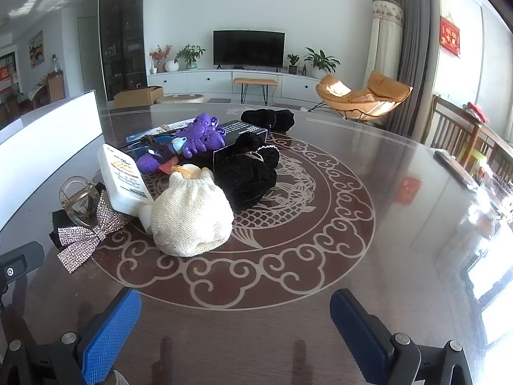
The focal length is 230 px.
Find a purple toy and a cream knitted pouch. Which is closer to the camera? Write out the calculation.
Purple toy: at (204, 135), depth ≈ 23.6 cm
Cream knitted pouch: at (192, 216), depth ≈ 16.2 cm
Comparison: 16.2 < 23.6
Answer: cream knitted pouch
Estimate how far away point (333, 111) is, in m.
1.912
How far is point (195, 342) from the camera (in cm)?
13.1
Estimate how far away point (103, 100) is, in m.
2.758
